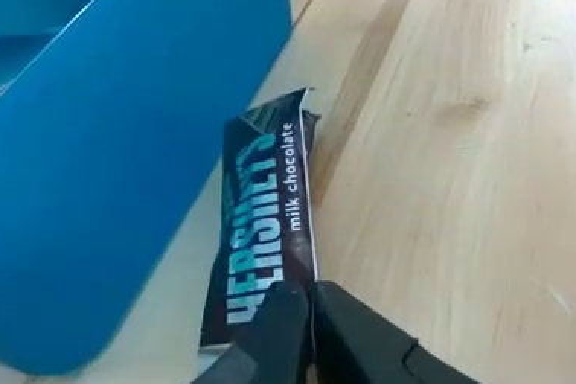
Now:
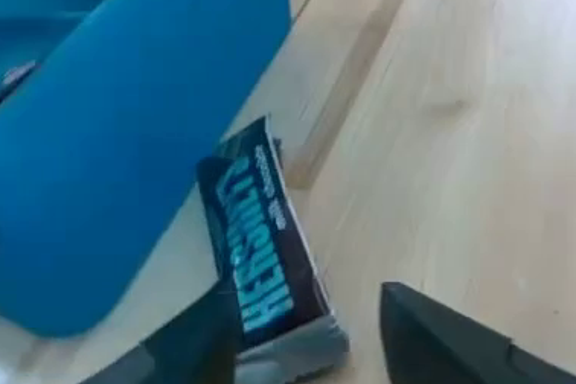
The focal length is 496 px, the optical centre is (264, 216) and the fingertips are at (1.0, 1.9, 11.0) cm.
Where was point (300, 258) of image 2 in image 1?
[307, 268]
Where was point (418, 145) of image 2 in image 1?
[435, 149]
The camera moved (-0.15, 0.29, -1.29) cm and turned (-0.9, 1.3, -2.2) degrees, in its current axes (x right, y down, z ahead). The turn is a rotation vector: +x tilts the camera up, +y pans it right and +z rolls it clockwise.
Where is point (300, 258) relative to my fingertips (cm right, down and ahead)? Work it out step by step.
Same point in image 1: (307, 268)
Lens distortion: small
Without the rotation = (307, 268) rotated by (0.9, -1.3, 2.2) degrees = (294, 261)
Disparity in x = 294 - 300 = -6 px, too small to triangulate
Depth ≈ 12.4 cm
Right of the camera = (x - centre x) * depth / focal length = (300 - 264) * 12.4 / 496 = 0.9 cm
Down from the camera = (y - centre y) * depth / focal length = (258 - 216) * 12.4 / 496 = 1.1 cm
Offset = (right, down, depth) - fingertips = (0.9, 1.1, 12.4) - (1.0, 1.9, 11.0) = (-0.1, -0.8, 1.4) cm
If I closed now, would that point be between the fingertips? no
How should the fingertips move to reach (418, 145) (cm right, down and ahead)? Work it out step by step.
Same point in image 1: (435, 149)
Lens distortion: small
Without the rotation = (435, 149) rotated by (0.9, -1.3, 2.2) degrees = (425, 148)
Disparity in x = 425 - 418 = 7 px, too small to triangulate
Depth ≈ 16.3 cm
Right of the camera = (x - centre x) * depth / focal length = (418 - 264) * 16.3 / 496 = 5.1 cm
Down from the camera = (y - centre y) * depth / focal length = (145 - 216) * 16.3 / 496 = -2.3 cm
Offset = (right, down, depth) - fingertips = (5.1, -2.3, 16.3) - (1.0, 1.9, 11.0) = (4.1, -4.2, 5.3) cm
If I closed now, would that point be between the fingertips? no
